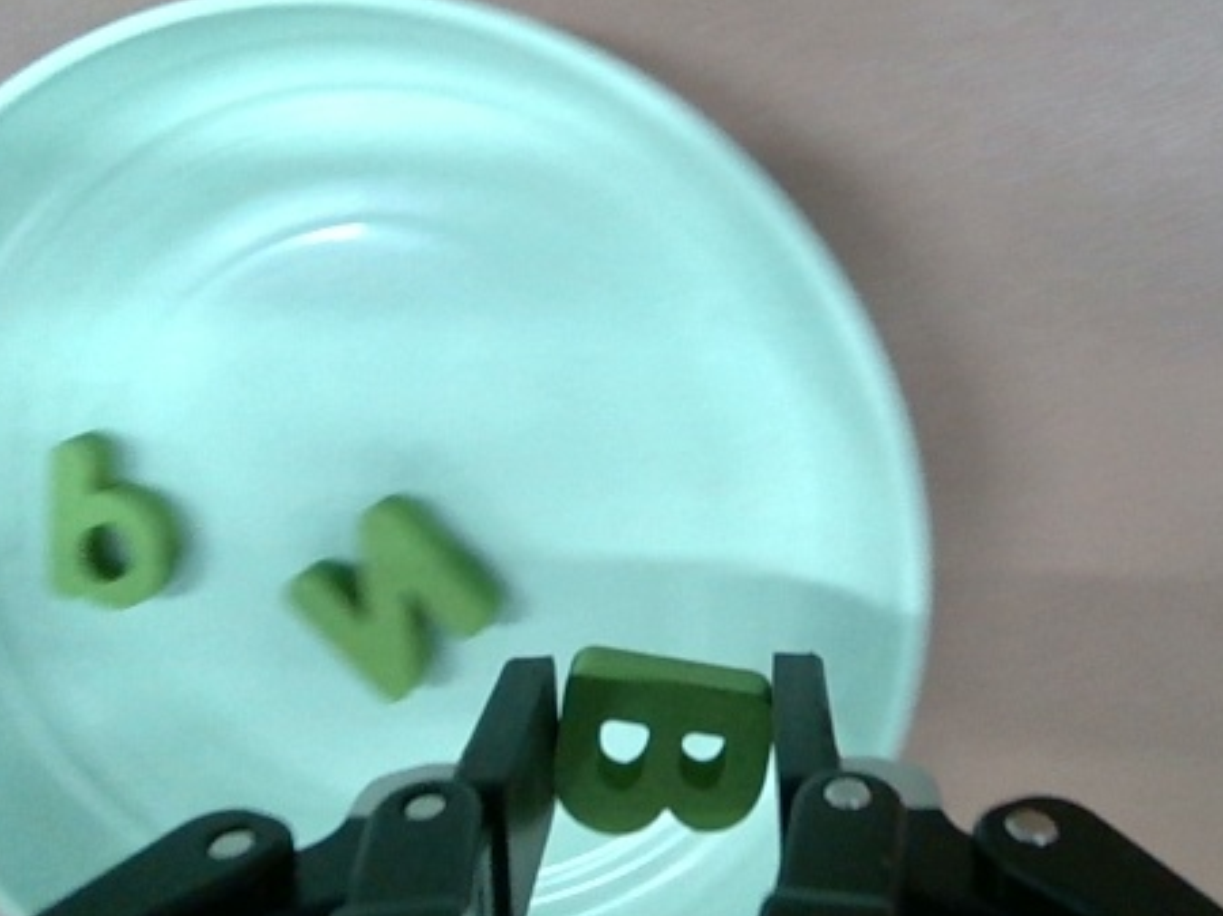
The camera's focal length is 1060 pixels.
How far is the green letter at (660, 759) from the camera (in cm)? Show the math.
Real size ~ 2.2 cm
Edge pixels: (651, 822), (676, 661)
Apparent size = sqrt((676 - 651)**2 + (822 - 661)**2) = 163 px
Distance from the camera = focal length * real size / apparent size = 1060 * 2.2 / 163 = 14.3 cm
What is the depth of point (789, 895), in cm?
9.3
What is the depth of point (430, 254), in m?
0.193
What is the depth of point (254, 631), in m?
0.209
